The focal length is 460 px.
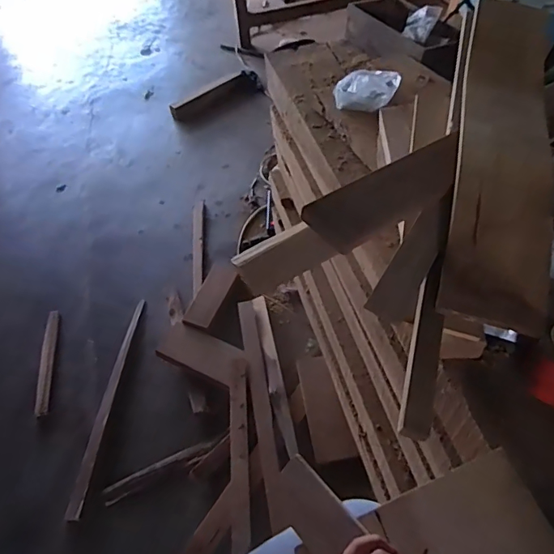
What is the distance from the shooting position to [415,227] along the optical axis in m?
0.57

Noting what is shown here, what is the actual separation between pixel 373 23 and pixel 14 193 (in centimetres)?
142.8

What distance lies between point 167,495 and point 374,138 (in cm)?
87.8

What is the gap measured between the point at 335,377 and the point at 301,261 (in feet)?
2.00

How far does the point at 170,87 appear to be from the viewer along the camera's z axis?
2104 millimetres

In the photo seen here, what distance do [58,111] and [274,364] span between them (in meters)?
1.58

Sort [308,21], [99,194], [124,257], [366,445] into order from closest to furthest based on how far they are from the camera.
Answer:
[366,445], [124,257], [99,194], [308,21]

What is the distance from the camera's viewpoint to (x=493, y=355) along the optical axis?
57.0 centimetres

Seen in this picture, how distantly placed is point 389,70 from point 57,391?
1110 mm

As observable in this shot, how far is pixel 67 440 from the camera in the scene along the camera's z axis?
44.09 inches

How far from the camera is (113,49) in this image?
7.633 ft

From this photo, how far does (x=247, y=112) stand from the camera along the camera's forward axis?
1.87 metres

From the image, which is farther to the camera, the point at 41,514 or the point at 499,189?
the point at 41,514

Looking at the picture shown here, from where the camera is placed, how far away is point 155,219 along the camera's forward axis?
63.89 inches

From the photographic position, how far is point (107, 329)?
52.85 inches

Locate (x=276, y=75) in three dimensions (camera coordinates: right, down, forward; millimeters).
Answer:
(-1, -469, 1071)

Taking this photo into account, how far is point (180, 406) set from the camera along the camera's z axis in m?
1.17

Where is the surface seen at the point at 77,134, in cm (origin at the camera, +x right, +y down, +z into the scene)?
(-83.7, -59.6, 192.6)

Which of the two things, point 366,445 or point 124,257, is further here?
point 124,257

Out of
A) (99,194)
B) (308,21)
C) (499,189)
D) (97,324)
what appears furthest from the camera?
(308,21)

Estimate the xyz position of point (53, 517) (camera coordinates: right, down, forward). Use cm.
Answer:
(-48.7, 52.2, 99.9)

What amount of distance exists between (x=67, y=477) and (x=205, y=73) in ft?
5.86
